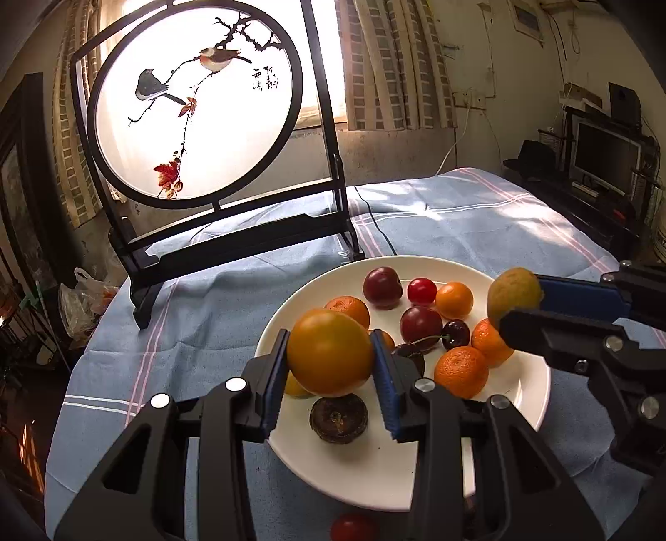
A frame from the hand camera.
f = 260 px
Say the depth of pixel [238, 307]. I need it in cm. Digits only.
31

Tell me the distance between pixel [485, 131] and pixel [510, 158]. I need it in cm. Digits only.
22

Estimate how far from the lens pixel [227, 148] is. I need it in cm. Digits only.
28

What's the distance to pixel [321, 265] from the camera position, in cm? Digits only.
36

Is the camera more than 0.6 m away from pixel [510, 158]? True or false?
True.

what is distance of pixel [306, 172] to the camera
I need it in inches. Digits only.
39

